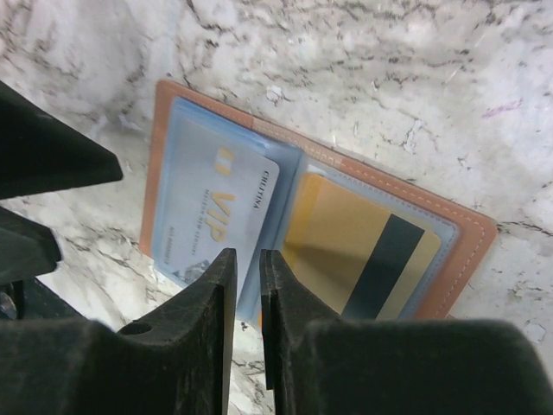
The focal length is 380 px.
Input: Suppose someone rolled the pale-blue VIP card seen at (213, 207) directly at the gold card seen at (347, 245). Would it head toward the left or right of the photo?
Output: right
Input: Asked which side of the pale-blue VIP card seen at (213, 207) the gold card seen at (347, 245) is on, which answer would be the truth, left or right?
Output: right
